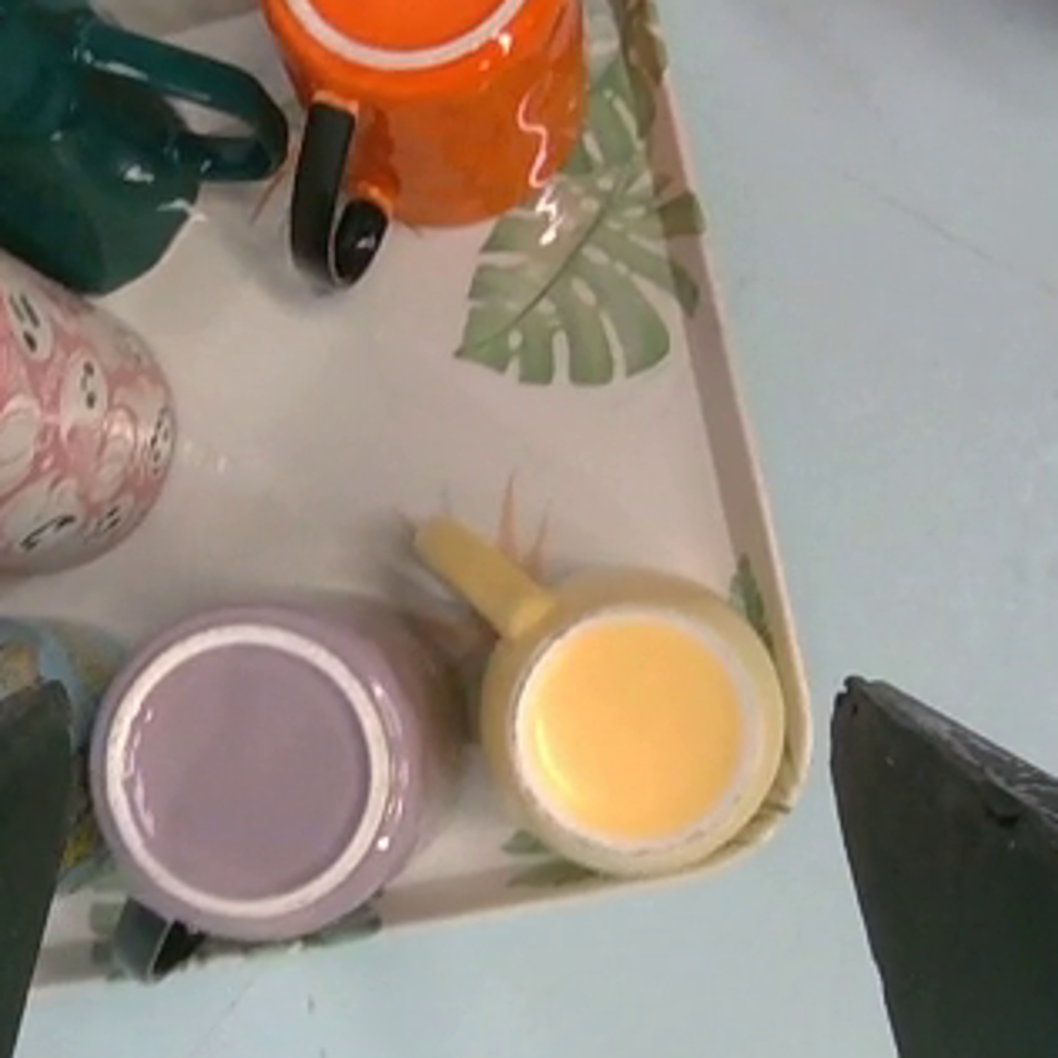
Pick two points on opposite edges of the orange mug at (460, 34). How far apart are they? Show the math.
Actual size ≈ 7.8 cm
Endpoints: (285, 57), (580, 20)
Size in pixels = sqrt((580 - 285)^2 + (57 - 20)^2) = 297 px
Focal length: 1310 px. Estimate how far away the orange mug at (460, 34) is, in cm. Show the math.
Depth = focal length * actual size / size in pixels = 1310 * 7.8 / 297 = 34.4 cm
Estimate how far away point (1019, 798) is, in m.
0.105
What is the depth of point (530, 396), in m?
0.402
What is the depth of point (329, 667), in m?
0.313
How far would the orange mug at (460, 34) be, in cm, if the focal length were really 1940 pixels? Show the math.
Depth = focal length * actual size / size in pixels = 1940 * 7.8 / 297 = 50.9 cm
